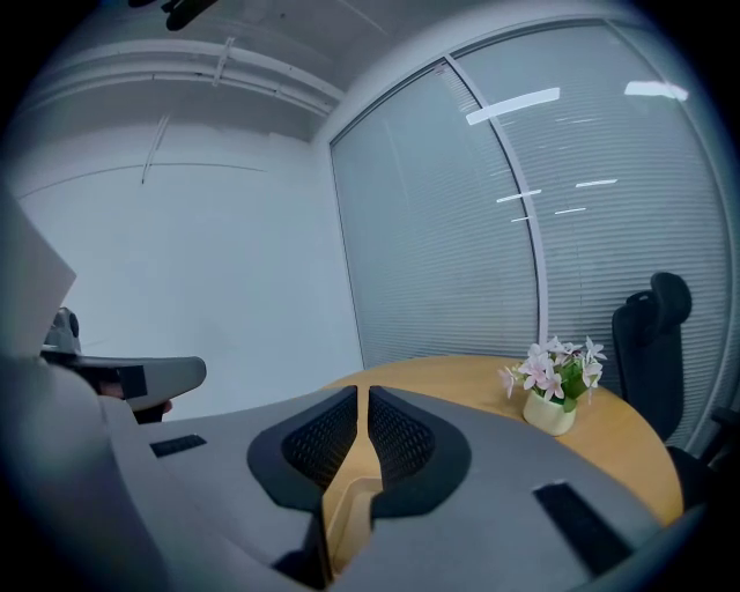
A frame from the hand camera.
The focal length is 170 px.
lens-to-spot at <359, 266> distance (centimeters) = 109.4
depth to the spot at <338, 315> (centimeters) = 120.6
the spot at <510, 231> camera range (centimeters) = 54.7
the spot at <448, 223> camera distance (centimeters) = 70.5
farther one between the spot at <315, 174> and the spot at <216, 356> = spot at <315, 174>
